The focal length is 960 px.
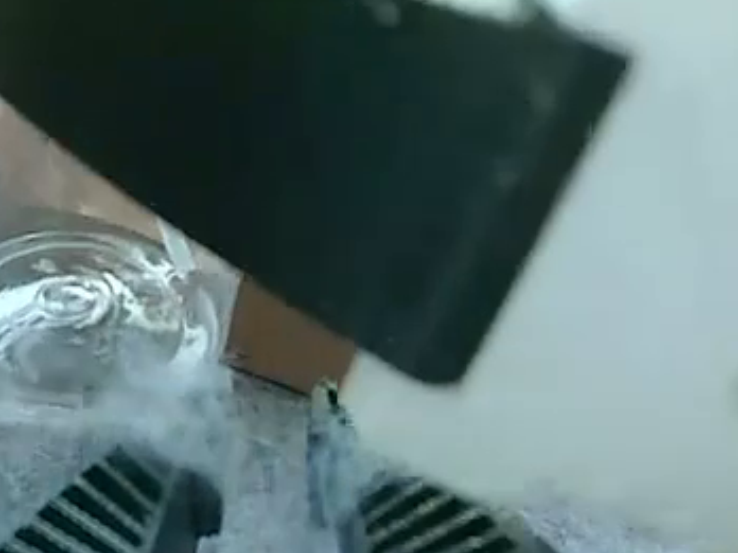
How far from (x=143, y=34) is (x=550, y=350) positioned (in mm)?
30

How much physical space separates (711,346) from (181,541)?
3.08 inches

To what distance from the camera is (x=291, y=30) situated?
0.052 m

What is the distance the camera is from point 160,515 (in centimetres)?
10.6

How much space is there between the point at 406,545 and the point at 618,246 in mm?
59

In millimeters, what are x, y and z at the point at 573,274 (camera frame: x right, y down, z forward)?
(11, 0, 54)

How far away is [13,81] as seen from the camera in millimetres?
61

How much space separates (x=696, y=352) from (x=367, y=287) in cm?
1.8

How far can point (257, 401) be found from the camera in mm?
310

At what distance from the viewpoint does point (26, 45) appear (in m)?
0.059

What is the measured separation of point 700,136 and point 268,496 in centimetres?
24.8

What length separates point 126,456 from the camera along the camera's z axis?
4.45 inches

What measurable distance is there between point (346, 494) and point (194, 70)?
67mm

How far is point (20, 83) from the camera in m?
0.060

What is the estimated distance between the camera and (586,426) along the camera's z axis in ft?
0.191

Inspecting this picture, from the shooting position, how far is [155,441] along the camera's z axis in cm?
11.6

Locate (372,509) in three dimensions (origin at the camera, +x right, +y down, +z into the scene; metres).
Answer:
(0.000, 0.026, 0.108)

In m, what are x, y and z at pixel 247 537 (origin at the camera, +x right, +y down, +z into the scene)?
(-0.034, 0.073, 0.267)
